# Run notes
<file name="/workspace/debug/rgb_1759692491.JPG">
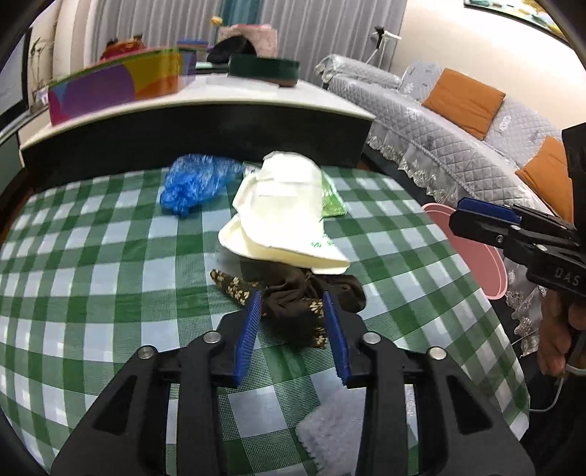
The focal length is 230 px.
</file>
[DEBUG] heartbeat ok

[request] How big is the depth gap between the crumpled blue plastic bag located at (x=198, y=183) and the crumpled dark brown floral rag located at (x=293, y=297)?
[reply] 8.2 centimetres
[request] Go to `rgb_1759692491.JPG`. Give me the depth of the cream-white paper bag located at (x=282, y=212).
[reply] 21.7 centimetres
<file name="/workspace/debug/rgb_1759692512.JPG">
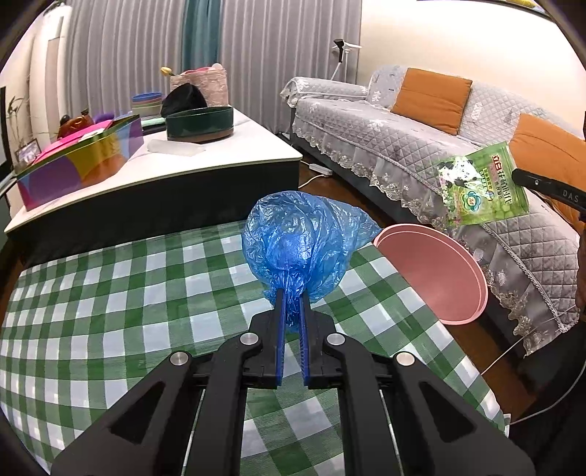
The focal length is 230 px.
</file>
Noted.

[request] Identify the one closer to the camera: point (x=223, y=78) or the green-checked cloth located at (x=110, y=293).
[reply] the green-checked cloth located at (x=110, y=293)
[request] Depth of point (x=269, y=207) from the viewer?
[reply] 14.1 centimetres
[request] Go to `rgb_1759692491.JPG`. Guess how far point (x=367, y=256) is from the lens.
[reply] 22.6 centimetres
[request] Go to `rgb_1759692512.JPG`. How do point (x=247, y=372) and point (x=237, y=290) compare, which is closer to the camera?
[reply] point (x=247, y=372)
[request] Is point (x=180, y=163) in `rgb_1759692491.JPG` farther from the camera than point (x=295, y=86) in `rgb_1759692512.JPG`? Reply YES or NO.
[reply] NO
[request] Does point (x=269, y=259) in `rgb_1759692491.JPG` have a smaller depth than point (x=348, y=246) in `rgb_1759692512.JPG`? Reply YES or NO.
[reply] NO
